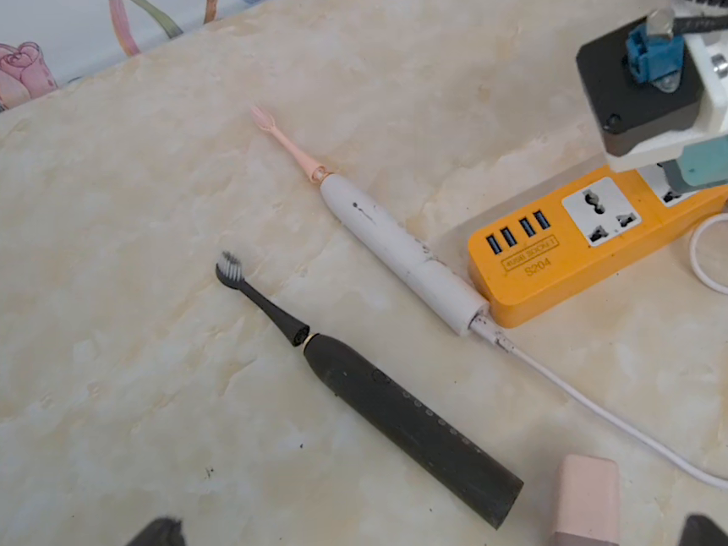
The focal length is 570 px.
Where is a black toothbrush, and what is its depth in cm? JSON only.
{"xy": [466, 469], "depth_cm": 27.6}
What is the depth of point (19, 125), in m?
0.44
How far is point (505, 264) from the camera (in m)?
0.31
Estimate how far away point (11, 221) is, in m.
0.40
